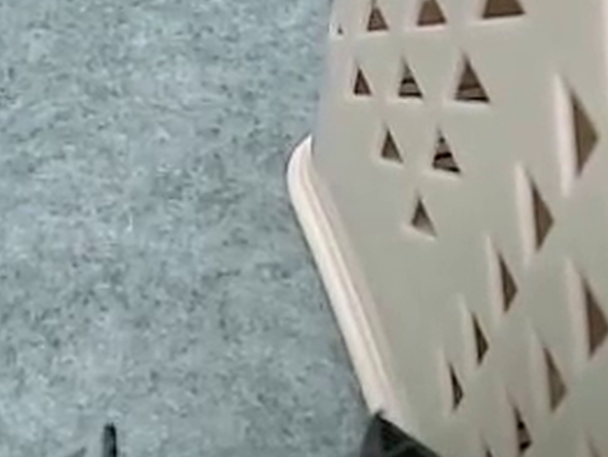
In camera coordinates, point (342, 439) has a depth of 0.187 metres.
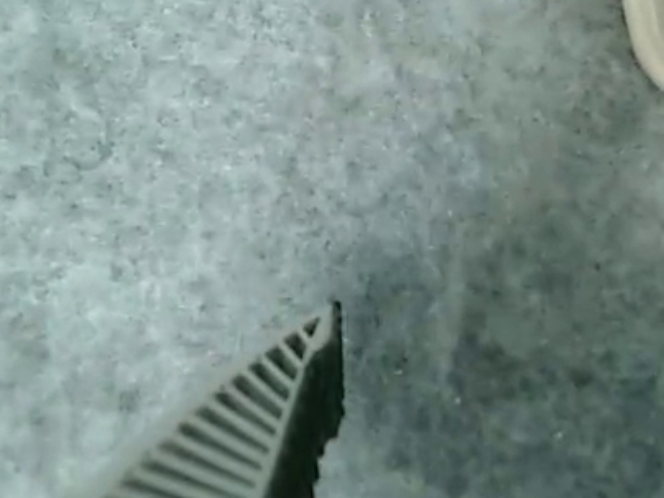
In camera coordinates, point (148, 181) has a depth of 0.150 metres.
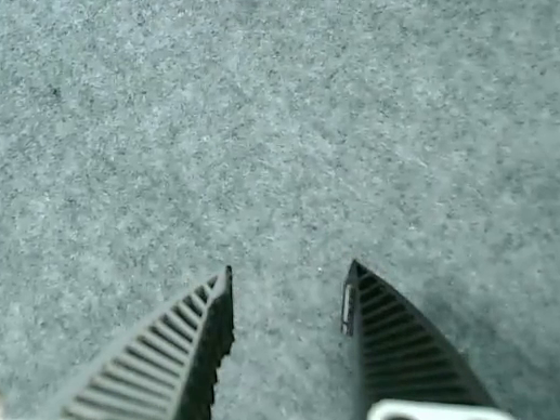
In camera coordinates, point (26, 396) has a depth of 0.177 metres.
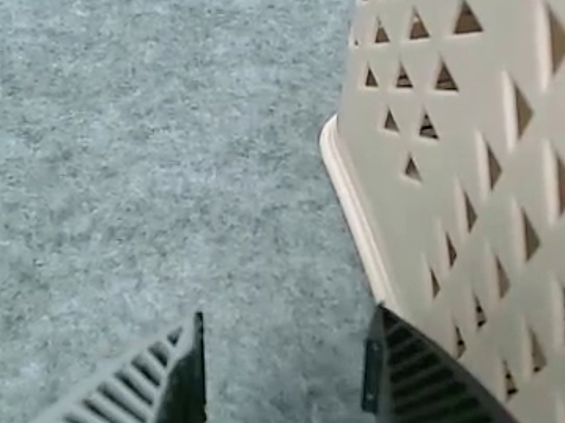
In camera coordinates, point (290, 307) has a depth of 0.187 metres.
